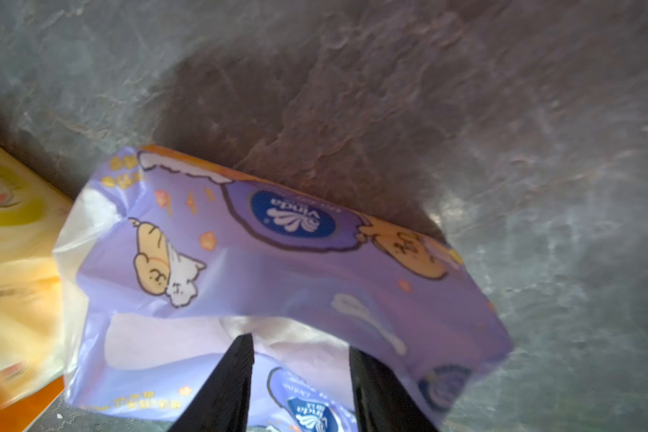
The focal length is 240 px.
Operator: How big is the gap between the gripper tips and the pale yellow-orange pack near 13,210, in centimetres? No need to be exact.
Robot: 14cm
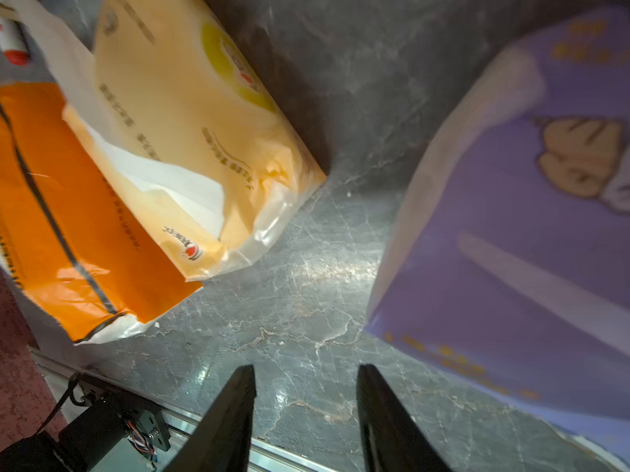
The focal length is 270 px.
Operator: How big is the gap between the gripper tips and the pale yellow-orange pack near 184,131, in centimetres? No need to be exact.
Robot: 11cm
